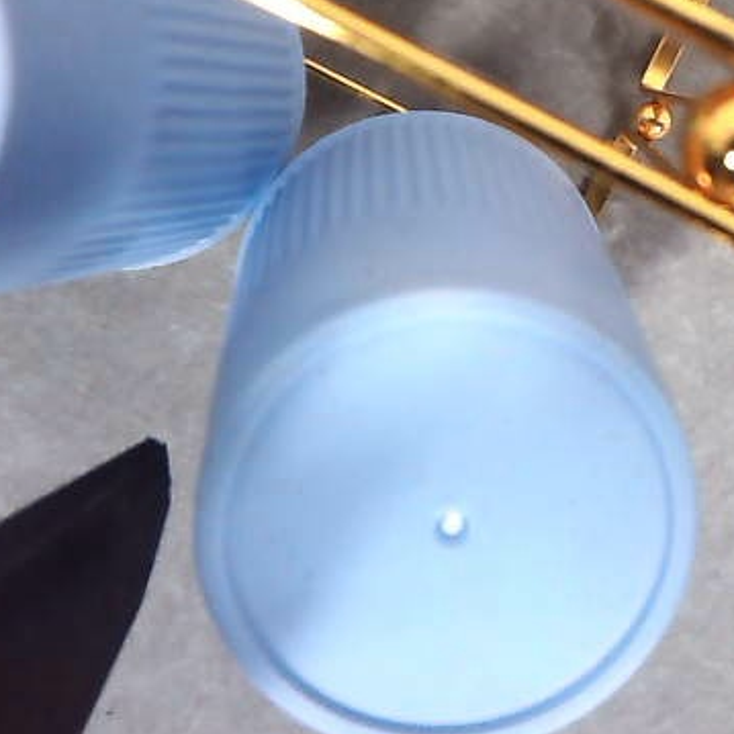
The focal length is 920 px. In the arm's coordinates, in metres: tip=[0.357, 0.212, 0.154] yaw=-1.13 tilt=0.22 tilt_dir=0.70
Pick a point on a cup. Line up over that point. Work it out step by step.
Cup: pixel (448, 518)
Where the gripper would land: (489, 468)
Offset right in the image ≈ -0.004 m
Offset up in the image ≈ 0.004 m
Image right, in the arm's axes = (cos(yaw), sin(yaw)) = (cos(-1.13), sin(-1.13)) = (0.427, -0.904)
Image up, in the arm's axes = (-sin(yaw), cos(yaw)) = (0.904, 0.427)
Move = offset right × image right + offset up × image up = -0.004 × (0.427, -0.904) + 0.004 × (0.904, 0.427) = (0.002, 0.005) m
Target = tip + move = (0.357, 0.212) + (0.002, 0.005) = (0.359, 0.217) m
Distance to move = √(0.002² + 0.005²) = 0.005 m
Lined up before the move (within 0.02 m)? 0.005 < 0.02, so yes
